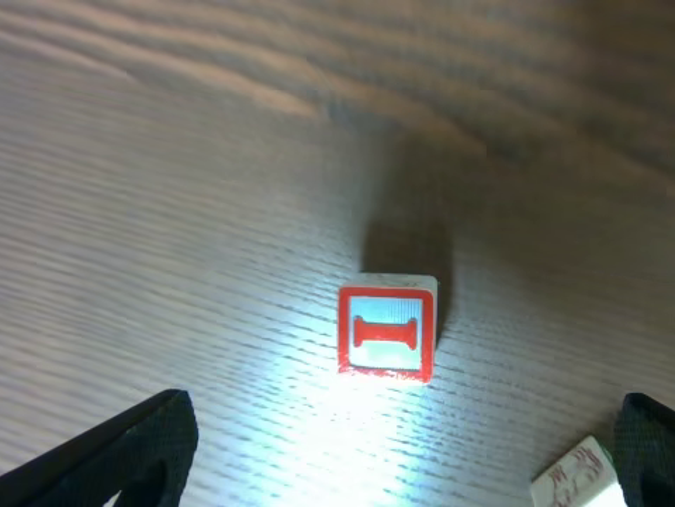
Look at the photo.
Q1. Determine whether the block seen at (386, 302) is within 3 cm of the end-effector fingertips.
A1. Nope.

